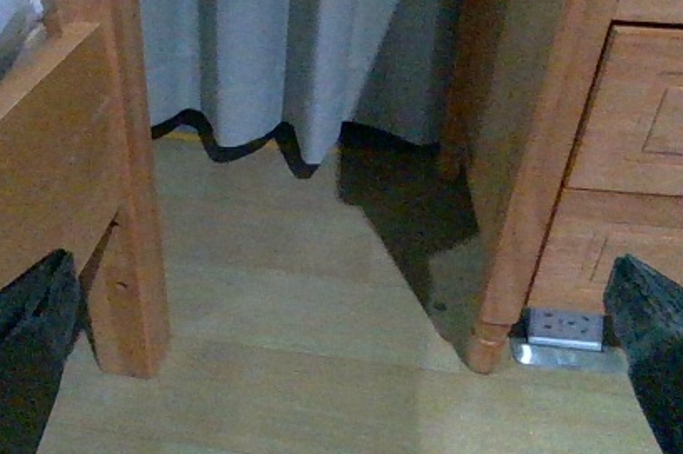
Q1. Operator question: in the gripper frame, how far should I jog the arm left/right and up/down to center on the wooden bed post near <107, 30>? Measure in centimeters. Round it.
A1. left: 13 centimeters, then down: 10 centimeters

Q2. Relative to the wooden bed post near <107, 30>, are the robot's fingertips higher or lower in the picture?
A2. lower

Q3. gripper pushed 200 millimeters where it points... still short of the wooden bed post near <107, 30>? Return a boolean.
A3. true

